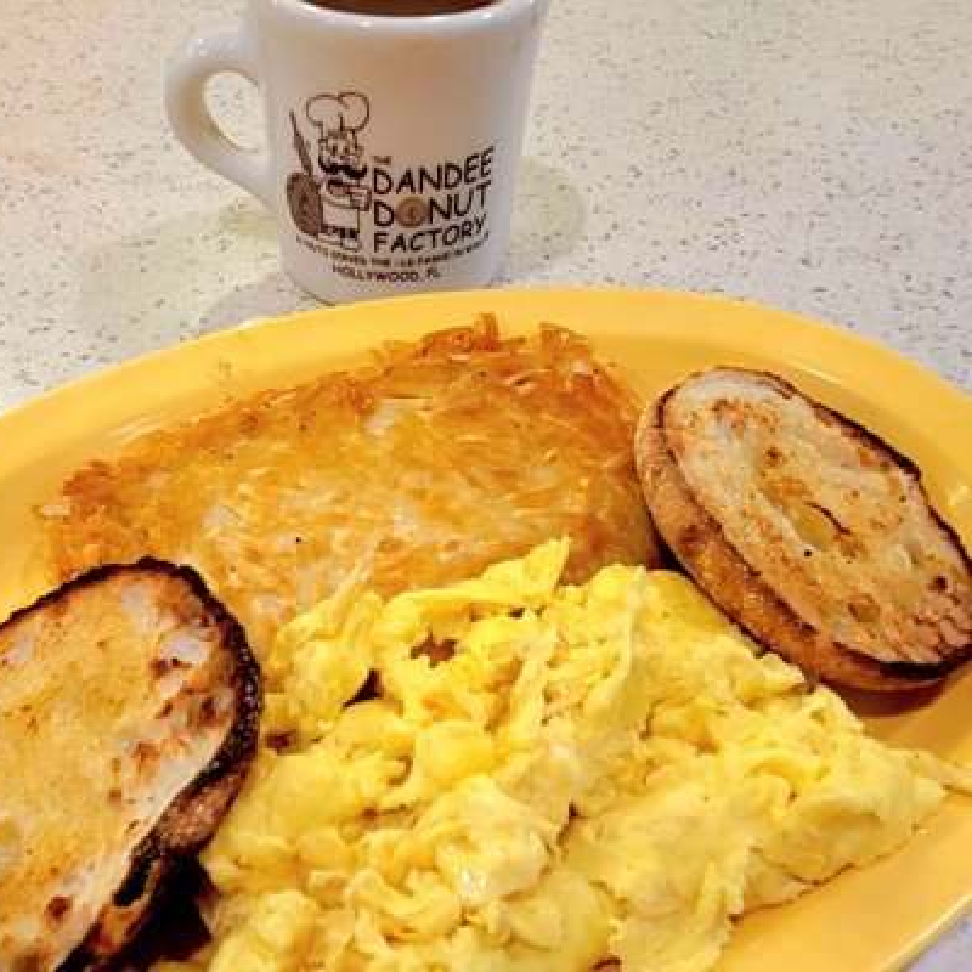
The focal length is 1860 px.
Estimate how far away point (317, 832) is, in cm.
39.7
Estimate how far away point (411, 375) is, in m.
0.493
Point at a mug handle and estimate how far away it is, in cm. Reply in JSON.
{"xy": [198, 110], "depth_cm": 53.0}
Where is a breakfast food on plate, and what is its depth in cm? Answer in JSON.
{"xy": [375, 477], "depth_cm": 47.2}
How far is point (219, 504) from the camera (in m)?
0.468
